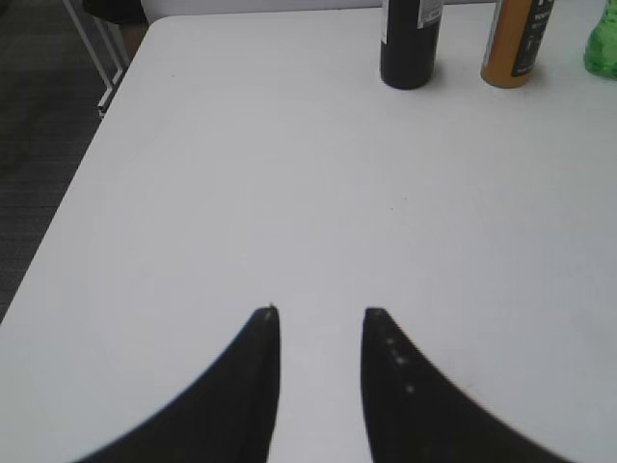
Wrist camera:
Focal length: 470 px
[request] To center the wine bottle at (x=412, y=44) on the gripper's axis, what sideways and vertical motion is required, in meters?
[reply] It's 0.099 m right and 0.064 m up.
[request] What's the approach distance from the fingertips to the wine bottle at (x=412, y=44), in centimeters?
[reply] Approximately 41.6 cm.
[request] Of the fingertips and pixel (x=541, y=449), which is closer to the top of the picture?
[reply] The fingertips are nearer the top of the picture than pixel (x=541, y=449).
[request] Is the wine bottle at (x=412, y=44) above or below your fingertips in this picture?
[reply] The wine bottle at (x=412, y=44) appears above the fingertips in the picture.
